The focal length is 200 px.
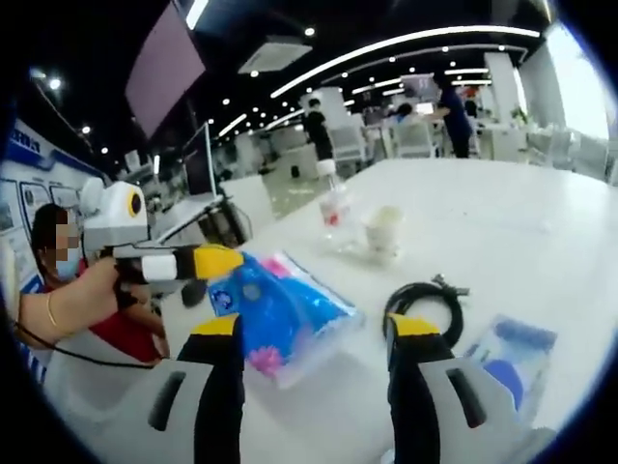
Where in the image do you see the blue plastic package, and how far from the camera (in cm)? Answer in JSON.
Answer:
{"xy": [280, 314], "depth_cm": 15.2}

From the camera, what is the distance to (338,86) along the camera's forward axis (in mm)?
3894

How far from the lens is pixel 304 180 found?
4.55m

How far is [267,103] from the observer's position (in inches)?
159.62

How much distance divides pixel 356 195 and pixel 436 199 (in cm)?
26.7

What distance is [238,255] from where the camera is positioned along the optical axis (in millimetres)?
185

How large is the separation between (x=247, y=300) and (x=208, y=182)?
535 millimetres

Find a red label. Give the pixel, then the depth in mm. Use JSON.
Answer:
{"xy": [335, 213], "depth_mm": 355}

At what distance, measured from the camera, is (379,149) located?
10.770ft

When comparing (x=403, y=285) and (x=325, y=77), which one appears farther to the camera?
(x=325, y=77)

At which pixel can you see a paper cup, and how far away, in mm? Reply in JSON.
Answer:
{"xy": [382, 232], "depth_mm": 289}

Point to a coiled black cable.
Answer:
(424, 309)

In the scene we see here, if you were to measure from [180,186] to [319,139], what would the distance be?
2.86 meters

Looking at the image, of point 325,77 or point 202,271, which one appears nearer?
point 202,271

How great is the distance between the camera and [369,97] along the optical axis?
290.5 centimetres

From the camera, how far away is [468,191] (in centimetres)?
45.1

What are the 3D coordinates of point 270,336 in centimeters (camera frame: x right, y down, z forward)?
(-3.4, 8.7, 14.5)

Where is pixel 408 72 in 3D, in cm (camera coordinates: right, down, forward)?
(226.1, -369.3, 339.6)

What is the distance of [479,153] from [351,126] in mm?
1826

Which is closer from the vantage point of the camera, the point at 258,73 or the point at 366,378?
the point at 366,378

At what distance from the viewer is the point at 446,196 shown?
470 mm
